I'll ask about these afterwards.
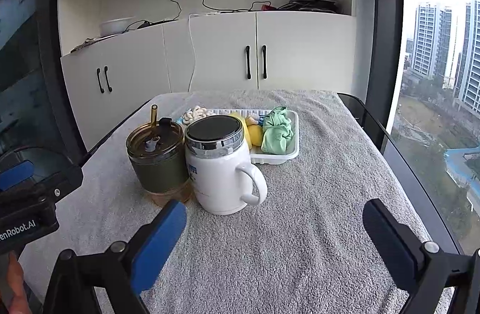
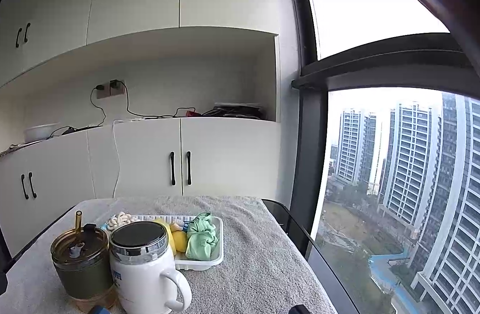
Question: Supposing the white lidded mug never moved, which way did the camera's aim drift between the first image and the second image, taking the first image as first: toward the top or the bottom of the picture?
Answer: The top.

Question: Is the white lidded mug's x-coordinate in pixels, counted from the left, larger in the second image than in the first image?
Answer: No.

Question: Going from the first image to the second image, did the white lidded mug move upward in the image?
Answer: No.

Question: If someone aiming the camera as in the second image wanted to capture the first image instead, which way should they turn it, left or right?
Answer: Left.

